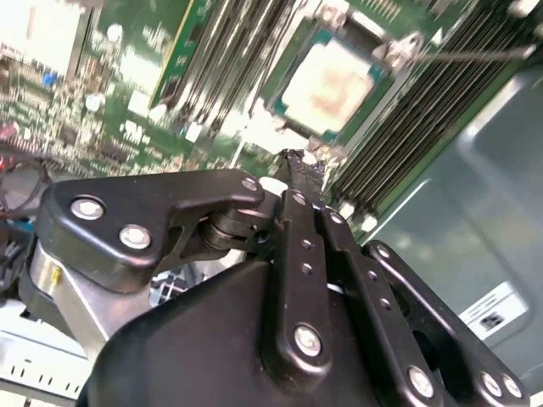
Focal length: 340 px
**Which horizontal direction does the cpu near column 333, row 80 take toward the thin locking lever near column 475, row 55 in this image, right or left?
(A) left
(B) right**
(B) right

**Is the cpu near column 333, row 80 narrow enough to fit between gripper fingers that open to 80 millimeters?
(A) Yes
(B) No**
(A) Yes

